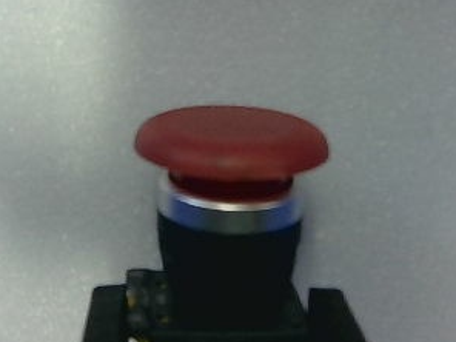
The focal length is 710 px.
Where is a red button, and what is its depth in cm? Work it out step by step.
Location: (207, 142)
Edge pixels: (136, 144), (327, 144)
Size in the image = 327 - 136 = 191 px
True size ≈ 4.0 cm
Distance = focal length · true size / size in the image = 710 · 4.0 / 191 = 14.9 cm
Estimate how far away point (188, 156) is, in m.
0.144
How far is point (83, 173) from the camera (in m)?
0.186
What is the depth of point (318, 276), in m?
0.189
